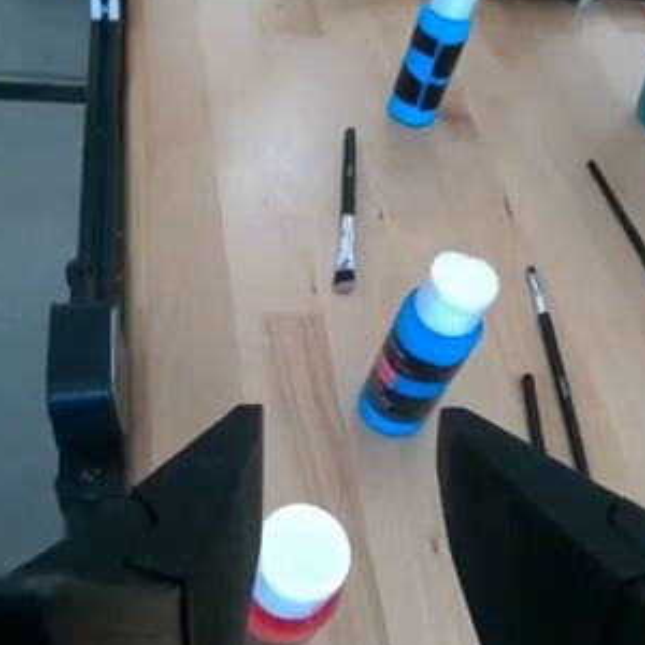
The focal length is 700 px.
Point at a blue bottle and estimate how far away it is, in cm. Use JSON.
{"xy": [437, 325], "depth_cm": 27.0}
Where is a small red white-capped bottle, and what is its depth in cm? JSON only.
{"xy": [304, 547], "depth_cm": 18.9}
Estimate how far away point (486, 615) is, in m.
0.09
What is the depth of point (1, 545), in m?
1.03
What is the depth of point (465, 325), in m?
0.27
